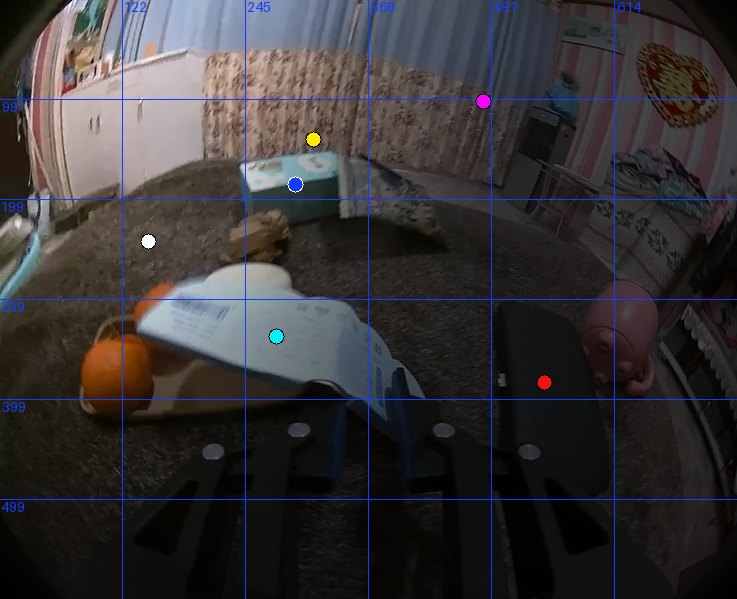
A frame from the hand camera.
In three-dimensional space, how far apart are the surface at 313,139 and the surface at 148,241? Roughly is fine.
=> 212 cm
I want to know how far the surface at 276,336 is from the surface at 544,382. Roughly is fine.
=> 16 cm
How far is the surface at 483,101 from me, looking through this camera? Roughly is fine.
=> 190 cm
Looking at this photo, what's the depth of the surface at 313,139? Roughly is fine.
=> 193 cm
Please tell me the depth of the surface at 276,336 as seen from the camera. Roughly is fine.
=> 10 cm
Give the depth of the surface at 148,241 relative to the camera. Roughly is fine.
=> 21 cm
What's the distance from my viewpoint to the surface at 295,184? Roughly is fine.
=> 23 cm
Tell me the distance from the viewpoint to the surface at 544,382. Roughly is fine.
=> 15 cm
